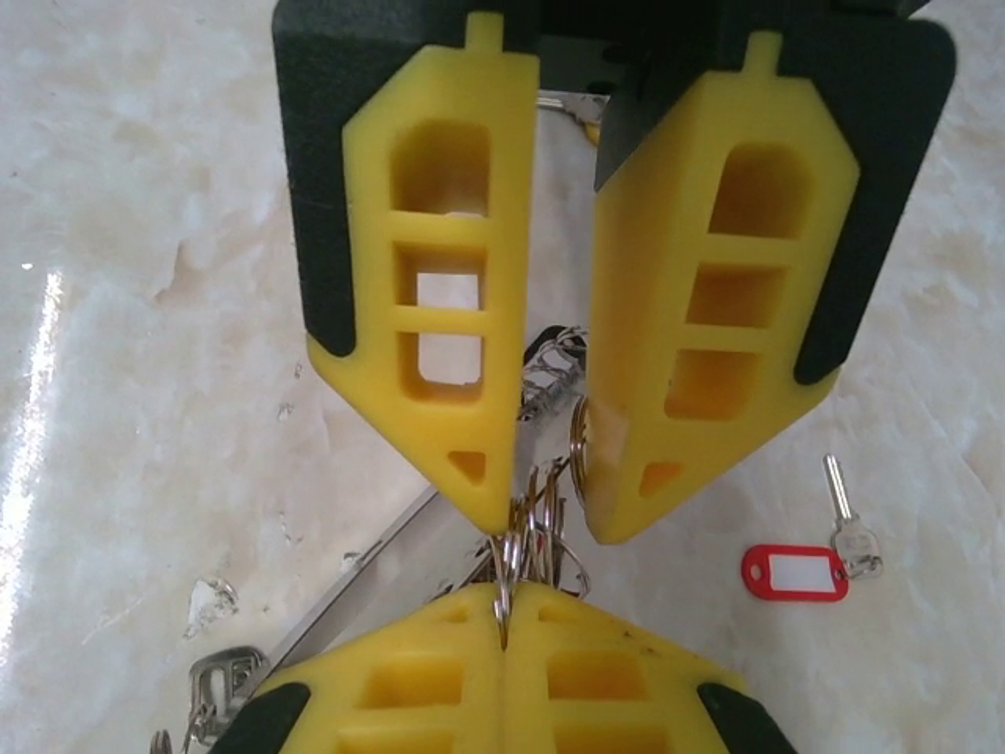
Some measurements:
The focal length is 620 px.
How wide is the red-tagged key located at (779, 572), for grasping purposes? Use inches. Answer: 0.9 in, roughly.
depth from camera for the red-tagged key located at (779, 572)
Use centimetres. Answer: Roughly 24.7 cm.
